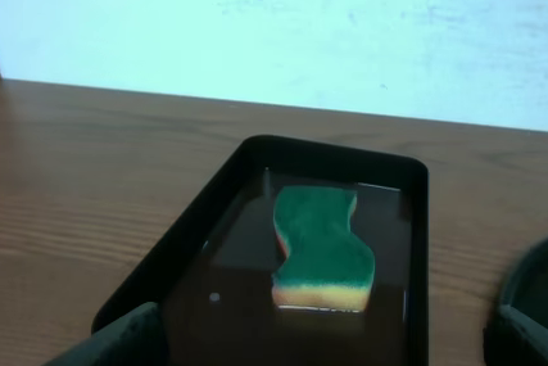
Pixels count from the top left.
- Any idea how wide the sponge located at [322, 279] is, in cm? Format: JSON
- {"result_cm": 6.6}
